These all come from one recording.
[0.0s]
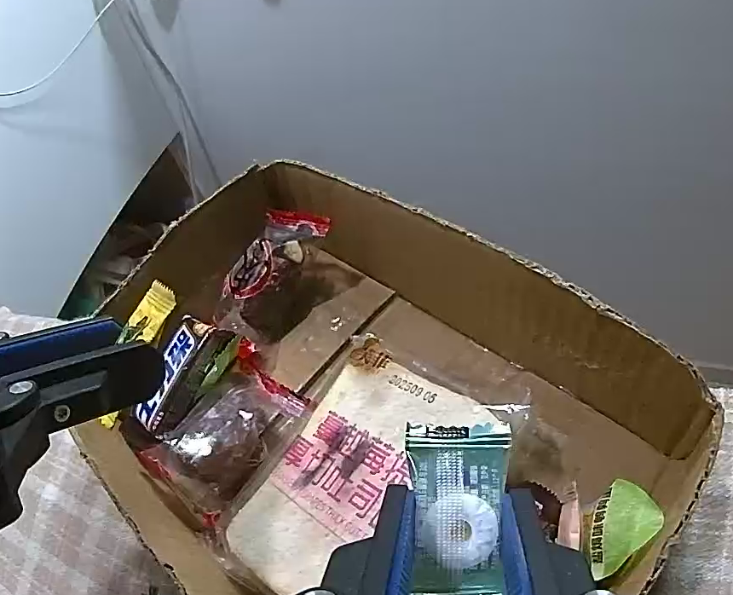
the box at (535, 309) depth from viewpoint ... 0.21 metres
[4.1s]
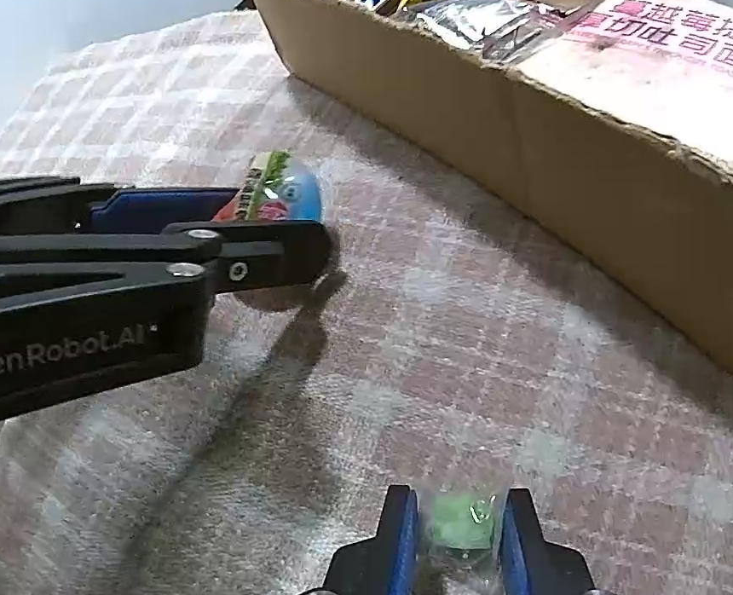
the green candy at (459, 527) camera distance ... 0.12 metres
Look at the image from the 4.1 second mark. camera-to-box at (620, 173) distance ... 0.10 metres
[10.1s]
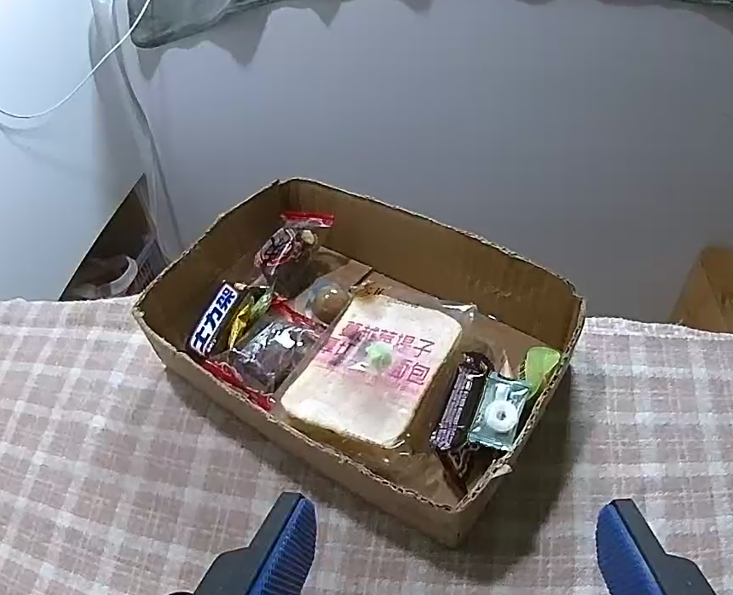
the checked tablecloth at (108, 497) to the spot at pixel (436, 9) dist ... 0.63 metres
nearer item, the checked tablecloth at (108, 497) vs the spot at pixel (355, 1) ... the checked tablecloth at (108, 497)
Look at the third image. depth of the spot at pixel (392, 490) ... 0.23 metres
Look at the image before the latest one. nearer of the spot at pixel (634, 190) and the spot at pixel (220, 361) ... the spot at pixel (634, 190)
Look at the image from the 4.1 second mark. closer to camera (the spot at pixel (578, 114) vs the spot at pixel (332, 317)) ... the spot at pixel (578, 114)
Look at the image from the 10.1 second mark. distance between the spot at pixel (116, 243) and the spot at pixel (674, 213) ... 0.97 metres
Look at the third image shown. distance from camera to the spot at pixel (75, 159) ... 0.67 metres
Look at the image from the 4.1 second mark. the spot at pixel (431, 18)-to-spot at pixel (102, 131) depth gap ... 0.10 metres
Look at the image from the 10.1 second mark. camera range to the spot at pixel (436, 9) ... 0.60 metres
